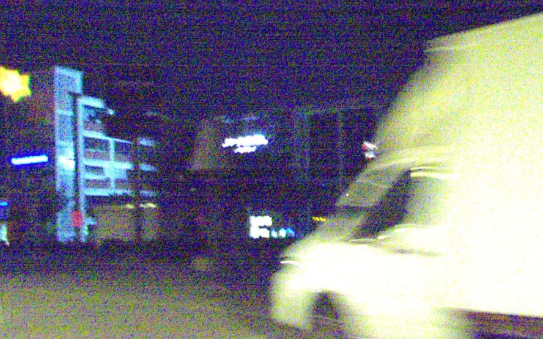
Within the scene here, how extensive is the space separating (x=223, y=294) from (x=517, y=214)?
8772 millimetres

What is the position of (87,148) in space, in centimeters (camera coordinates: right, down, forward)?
(-2267, -239, 7672)

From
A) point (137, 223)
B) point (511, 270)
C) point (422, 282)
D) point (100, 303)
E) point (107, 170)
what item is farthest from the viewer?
point (107, 170)

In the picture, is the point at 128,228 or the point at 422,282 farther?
the point at 128,228

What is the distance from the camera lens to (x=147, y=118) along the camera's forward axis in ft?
99.6

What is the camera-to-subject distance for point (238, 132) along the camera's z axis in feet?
108

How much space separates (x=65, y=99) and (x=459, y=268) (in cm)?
7160

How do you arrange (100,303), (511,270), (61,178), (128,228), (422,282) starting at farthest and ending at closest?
(61,178), (128,228), (100,303), (422,282), (511,270)

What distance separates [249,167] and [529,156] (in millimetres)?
26257

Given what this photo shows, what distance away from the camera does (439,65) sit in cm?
570

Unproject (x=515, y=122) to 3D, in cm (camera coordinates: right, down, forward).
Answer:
(204, -38, 504)

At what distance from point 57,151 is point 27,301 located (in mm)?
60909

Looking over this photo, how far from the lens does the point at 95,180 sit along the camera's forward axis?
2909 inches

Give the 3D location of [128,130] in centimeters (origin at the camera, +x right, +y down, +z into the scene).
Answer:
(-694, -180, 3021)

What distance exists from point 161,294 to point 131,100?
732 inches

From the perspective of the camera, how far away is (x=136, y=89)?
30479mm

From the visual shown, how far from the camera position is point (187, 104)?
110 ft

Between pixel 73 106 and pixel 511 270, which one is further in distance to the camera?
pixel 73 106

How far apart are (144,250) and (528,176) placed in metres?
26.1

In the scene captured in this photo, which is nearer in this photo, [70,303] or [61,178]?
[70,303]

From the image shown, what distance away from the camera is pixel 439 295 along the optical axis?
551 cm

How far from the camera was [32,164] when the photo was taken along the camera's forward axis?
7156cm

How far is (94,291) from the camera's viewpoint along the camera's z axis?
14.0 meters
